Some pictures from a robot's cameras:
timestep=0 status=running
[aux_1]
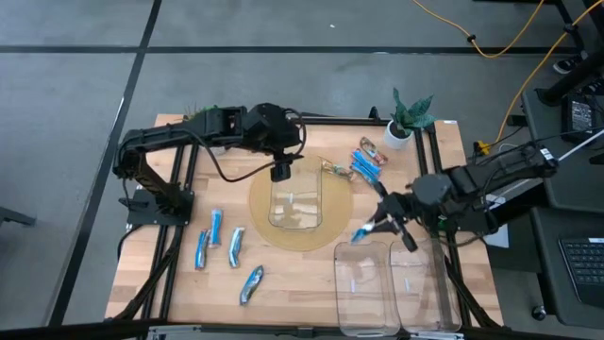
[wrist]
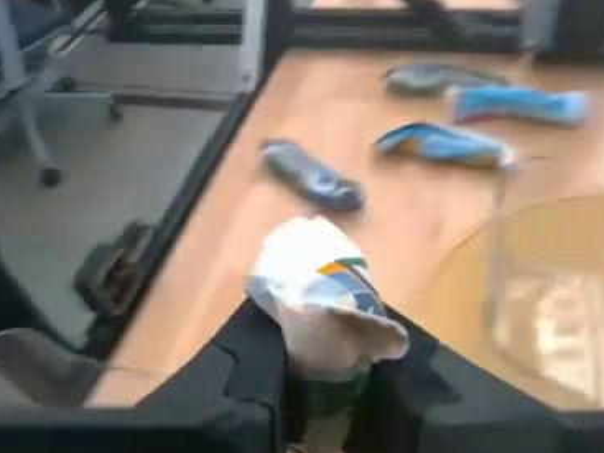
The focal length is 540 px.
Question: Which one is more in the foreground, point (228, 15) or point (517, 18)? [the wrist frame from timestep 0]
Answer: Point (517, 18), it seems.

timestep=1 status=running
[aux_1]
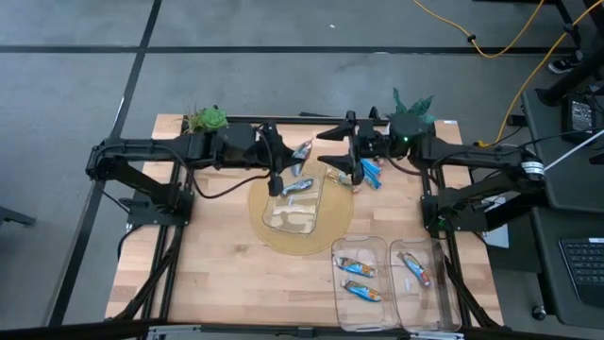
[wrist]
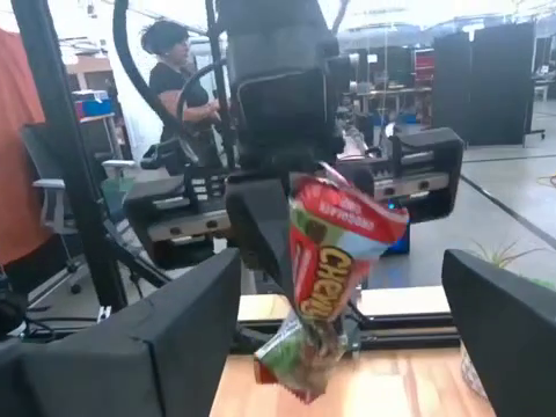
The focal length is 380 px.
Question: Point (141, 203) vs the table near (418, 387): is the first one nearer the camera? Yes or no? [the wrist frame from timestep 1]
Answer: Yes.

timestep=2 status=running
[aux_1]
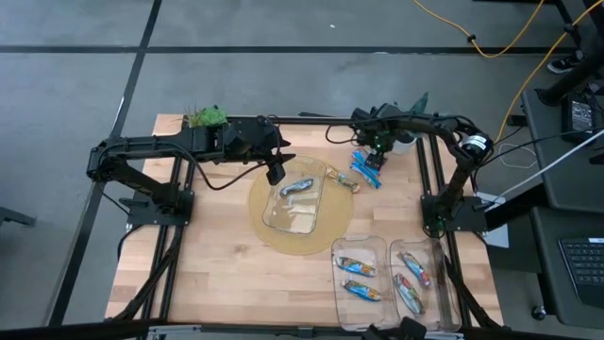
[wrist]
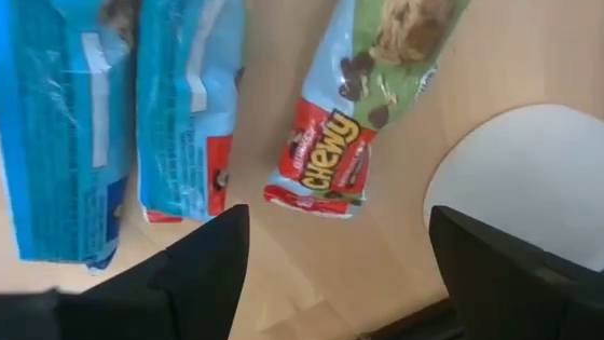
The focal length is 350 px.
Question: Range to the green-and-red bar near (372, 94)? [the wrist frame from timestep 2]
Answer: It's roughly 11.6 cm from the lens.

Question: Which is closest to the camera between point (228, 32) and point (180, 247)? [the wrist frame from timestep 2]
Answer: The closer one is point (180, 247).

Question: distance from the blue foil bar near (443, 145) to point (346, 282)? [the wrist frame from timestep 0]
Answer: It's about 46.2 cm.

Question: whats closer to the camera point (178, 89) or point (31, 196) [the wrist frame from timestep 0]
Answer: Point (31, 196) is closest.

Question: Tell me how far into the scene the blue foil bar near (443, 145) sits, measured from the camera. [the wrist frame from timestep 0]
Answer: Looks like 52.0 cm.

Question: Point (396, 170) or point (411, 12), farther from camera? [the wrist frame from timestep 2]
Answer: It's point (396, 170).

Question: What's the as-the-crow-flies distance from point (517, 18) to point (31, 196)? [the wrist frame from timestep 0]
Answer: Looks like 173.1 cm.

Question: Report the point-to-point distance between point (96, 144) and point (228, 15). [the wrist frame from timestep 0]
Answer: Roughly 143.9 cm in a straight line.

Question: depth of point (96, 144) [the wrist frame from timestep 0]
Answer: Close to 200.4 cm.

